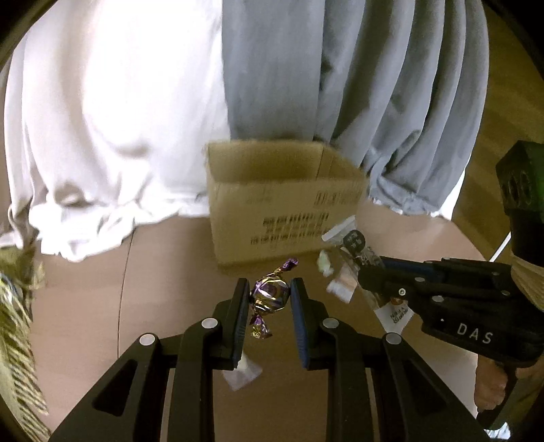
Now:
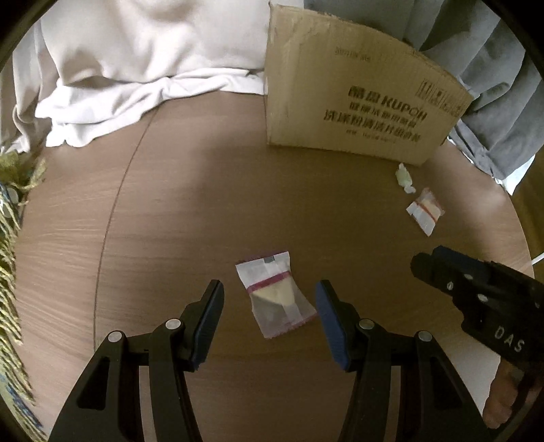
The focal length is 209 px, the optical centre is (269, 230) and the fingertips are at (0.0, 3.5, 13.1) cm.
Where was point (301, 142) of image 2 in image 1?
[240, 262]
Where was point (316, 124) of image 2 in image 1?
[246, 248]
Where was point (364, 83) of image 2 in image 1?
[273, 213]
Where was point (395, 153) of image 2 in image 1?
[314, 245]
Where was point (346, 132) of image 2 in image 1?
[270, 246]
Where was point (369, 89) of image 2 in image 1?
[277, 216]
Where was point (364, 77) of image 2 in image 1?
[271, 210]
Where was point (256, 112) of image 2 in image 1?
[206, 234]
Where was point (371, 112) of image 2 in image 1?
[283, 229]
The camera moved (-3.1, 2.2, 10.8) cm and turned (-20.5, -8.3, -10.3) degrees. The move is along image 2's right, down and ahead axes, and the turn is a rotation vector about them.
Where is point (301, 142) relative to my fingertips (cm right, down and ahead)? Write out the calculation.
In image 1: (240, 262)
Lens distortion: too large to triangulate
Estimated depth ≈ 21.6 cm
Right of the camera ≈ 3.6 cm
Down from the camera ≈ -9.7 cm
From the fingertips = (right, down, depth) − fingertips = (3.6, -9.7, 21.6) − (0.0, 3.5, 13.1) = (3.6, -13.2, 8.5) cm
Between the fingers? no
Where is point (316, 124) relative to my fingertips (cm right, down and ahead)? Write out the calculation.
In image 1: (246, 248)
Lens distortion: too large to triangulate
Estimated depth ≈ 19.0 cm
Right of the camera ≈ 4.7 cm
Down from the camera ≈ -10.9 cm
From the fingertips = (right, down, depth) − fingertips = (4.7, -10.9, 19.0) − (0.0, 3.5, 13.1) = (4.7, -14.4, 5.9) cm
Between the fingers? no
